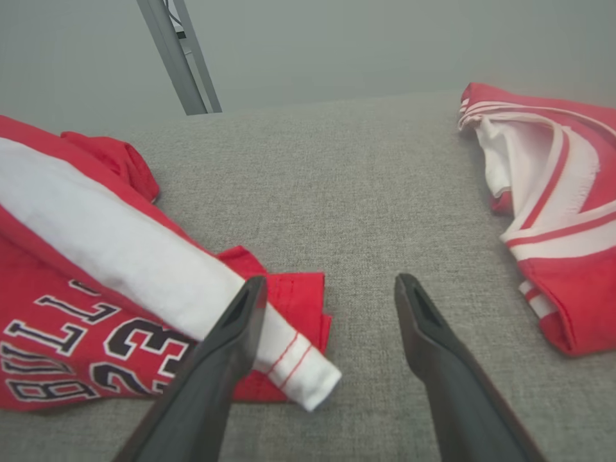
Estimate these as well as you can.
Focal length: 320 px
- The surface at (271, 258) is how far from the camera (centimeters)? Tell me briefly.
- The depth of the surface at (271, 258) is 15.3 cm.
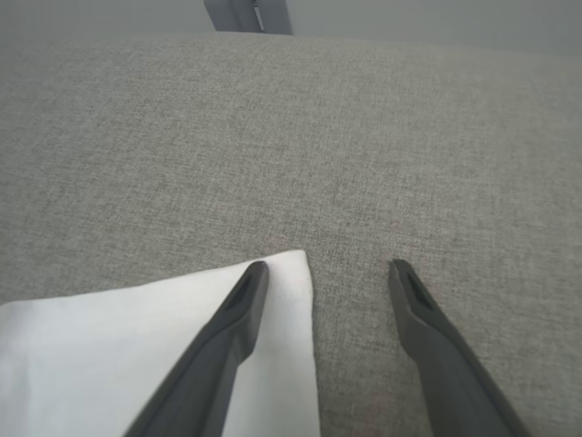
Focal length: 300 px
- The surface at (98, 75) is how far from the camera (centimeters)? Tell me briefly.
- The depth of the surface at (98, 75) is 18.9 cm.
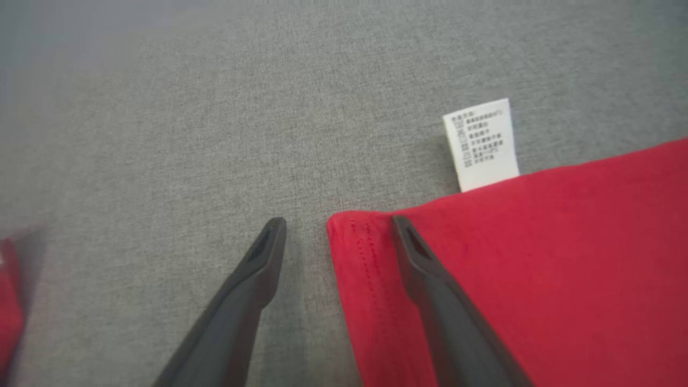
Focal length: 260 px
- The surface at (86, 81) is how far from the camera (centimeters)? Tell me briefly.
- The depth of the surface at (86, 81) is 17.8 cm.
